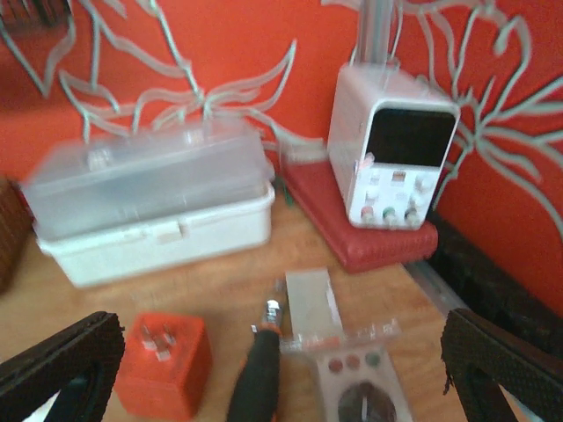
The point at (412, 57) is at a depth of 45.5 cm.
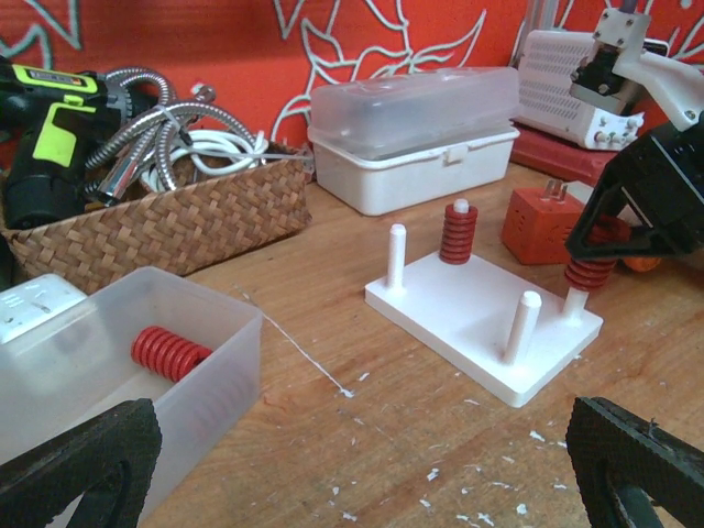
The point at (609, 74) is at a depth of 24.0 cm.
